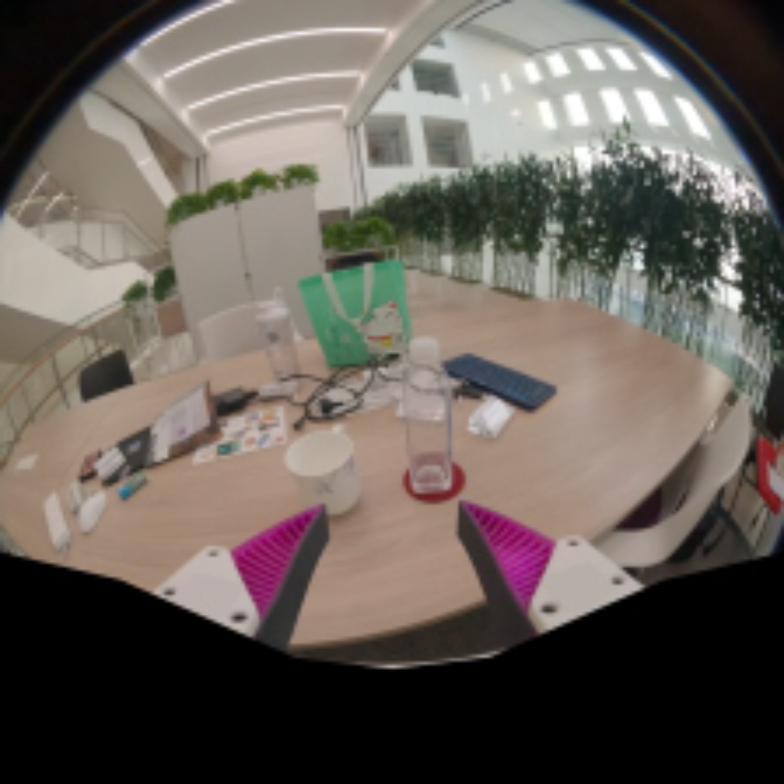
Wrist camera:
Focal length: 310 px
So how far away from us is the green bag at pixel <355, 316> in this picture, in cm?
about 75.9 cm
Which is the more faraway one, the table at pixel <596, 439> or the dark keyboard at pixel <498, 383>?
the dark keyboard
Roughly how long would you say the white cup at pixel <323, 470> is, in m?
about 0.105 m
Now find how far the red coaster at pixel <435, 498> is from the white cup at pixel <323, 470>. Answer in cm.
about 15.7 cm
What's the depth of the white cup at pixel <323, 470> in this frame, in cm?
about 36.8 cm
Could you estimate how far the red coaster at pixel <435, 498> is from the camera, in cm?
about 40.1 cm
